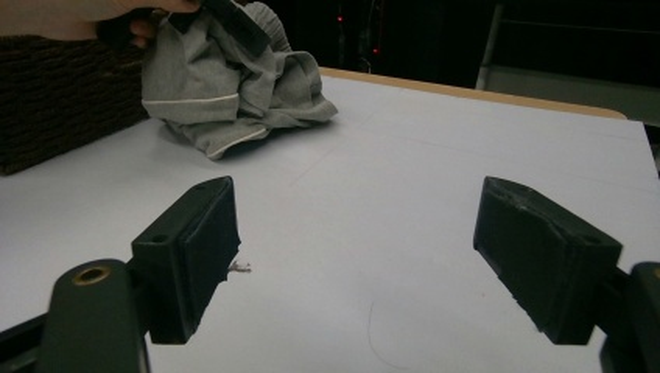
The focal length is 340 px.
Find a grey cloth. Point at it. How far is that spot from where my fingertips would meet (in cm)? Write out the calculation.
Where the fingertips would meet: at (356, 206), depth ≈ 11.2 cm
Grey cloth: at (226, 95), depth ≈ 32.9 cm
Forward = object depth - fingertip depth = 32.9 - 11.2 = 21.7 cm
Right of the fingertips ≈ -10.9 cm
Down from the fingertips ≈ -9.5 cm
Distance = sqrt(forward^2 + right^2 + down^2) = sqrt(21.7^2 + (-10.9)^2 + (-9.5)^2) = 26.1 cm
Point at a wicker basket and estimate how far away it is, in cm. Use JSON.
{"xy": [69, 81], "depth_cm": 34.7}
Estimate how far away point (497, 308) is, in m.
0.19
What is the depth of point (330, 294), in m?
0.20
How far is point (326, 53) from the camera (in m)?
1.61
